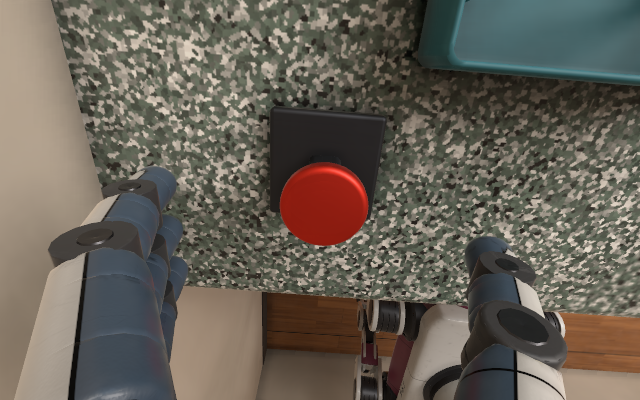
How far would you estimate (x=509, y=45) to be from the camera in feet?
0.666

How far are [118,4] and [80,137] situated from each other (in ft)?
0.350

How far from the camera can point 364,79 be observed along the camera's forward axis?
21.7cm

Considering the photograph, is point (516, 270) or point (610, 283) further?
point (610, 283)

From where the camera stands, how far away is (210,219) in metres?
0.270

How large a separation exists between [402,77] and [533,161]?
0.445 ft

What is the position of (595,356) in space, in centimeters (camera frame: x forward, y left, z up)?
(146.3, -141.4, -80.3)

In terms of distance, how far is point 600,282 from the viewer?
0.294 meters

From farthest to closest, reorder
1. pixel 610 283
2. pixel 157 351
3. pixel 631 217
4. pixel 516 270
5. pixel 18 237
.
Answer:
pixel 610 283, pixel 631 217, pixel 18 237, pixel 516 270, pixel 157 351

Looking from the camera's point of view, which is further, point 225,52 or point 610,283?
point 610,283

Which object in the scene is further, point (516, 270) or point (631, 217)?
point (631, 217)

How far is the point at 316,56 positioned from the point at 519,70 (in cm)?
13.0

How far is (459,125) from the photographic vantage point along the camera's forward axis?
0.231 m

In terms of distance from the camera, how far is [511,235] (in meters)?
0.273

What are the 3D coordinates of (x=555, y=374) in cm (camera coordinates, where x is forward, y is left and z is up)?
(7.0, -5.8, -4.3)

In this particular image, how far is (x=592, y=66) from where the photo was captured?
208mm

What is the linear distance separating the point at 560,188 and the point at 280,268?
0.882 feet

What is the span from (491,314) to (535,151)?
21.5cm

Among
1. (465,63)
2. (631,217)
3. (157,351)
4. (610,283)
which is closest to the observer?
(157,351)

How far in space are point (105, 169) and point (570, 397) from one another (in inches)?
79.80

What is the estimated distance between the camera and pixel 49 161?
0.680 feet

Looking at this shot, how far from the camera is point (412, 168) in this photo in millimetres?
246

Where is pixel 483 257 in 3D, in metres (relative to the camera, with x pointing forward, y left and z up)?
(0.114, -0.065, -0.023)
